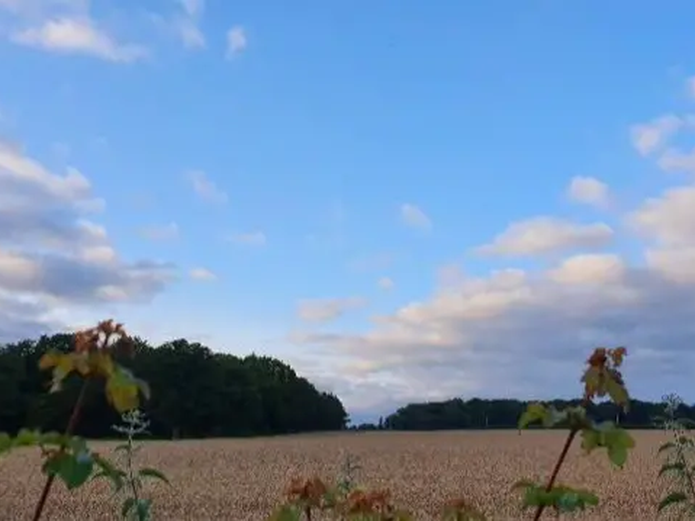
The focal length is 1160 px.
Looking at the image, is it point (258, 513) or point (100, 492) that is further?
point (100, 492)

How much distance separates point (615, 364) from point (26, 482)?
26855mm

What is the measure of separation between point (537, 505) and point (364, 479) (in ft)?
89.0

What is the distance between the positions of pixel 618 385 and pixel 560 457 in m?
0.20

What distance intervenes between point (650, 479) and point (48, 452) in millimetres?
27191

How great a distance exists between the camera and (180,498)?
23.4 m

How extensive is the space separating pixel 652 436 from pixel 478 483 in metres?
27.7

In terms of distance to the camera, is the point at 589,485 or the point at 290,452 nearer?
the point at 589,485

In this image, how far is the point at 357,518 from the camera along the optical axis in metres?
2.41

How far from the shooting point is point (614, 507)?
2095 cm

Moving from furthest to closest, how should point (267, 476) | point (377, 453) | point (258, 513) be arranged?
point (377, 453) → point (267, 476) → point (258, 513)

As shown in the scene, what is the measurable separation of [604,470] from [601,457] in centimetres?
491

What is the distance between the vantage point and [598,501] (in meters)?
2.24

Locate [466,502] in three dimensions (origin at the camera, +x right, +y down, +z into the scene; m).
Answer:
(0.25, 0.51, 2.45)

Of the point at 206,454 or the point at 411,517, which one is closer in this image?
the point at 411,517

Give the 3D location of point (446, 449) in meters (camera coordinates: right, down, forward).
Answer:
(4.02, 7.69, 47.22)

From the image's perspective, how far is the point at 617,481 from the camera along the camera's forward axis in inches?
1103

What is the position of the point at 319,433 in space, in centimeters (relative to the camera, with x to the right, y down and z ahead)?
(-185, 1162, 7814)

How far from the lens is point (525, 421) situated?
205cm

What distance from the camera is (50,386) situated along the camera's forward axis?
1.75 m

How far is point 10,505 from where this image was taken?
2107 centimetres

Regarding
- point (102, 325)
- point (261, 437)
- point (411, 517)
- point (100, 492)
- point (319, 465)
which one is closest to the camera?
point (102, 325)

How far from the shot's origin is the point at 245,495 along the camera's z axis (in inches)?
942
